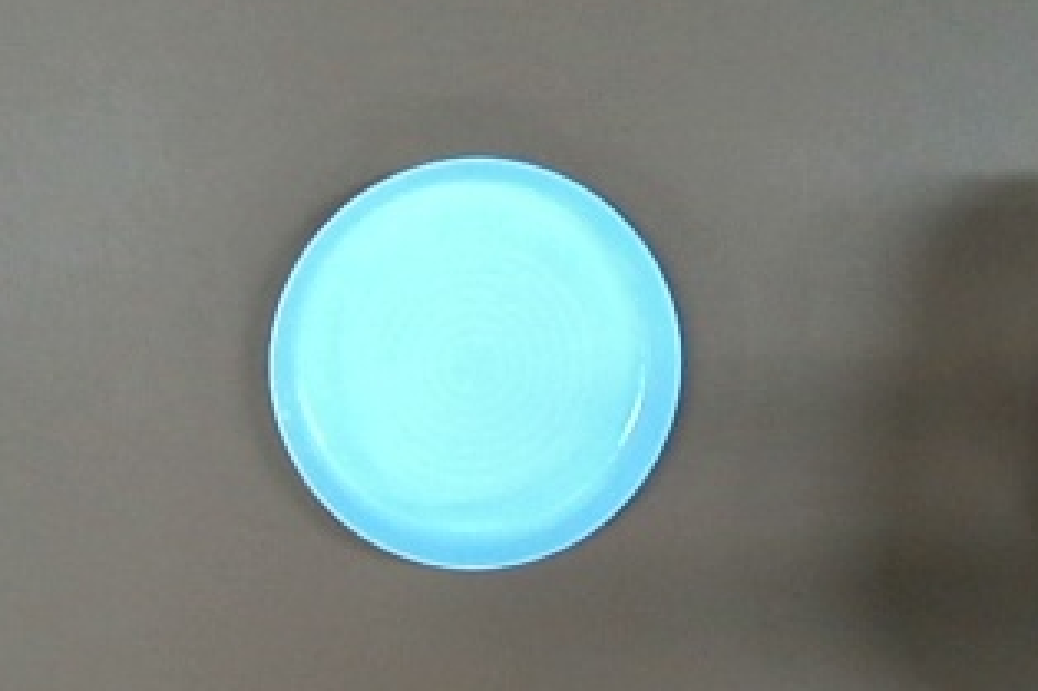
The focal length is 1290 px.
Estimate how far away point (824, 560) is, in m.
0.614
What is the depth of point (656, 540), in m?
0.611
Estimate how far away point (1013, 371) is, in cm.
60.5
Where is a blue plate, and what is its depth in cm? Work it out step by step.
Pixel: (474, 332)
Opposite edges: (272, 363), (679, 363)
Span in pixels = 679 - 272 = 407 px
Physical span ≈ 18.5 cm
Depth = focal length · physical span / span in pixels = 1290 · 18.5 / 407 = 58.6 cm
